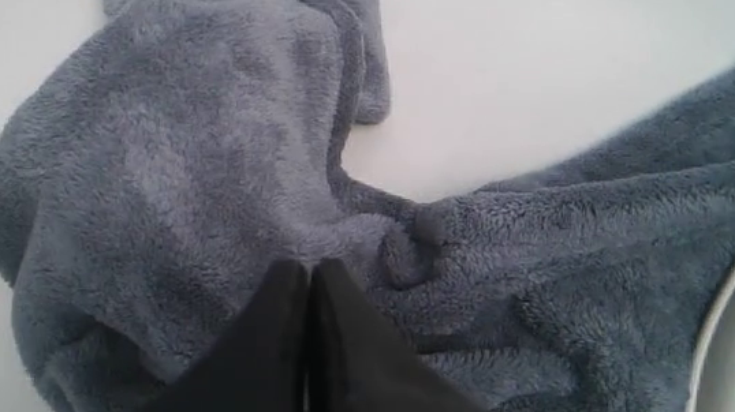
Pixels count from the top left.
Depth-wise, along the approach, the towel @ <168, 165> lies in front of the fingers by 11.7cm.
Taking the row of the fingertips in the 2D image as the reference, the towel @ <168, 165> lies above it.
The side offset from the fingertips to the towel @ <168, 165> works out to 4.6cm to the left.
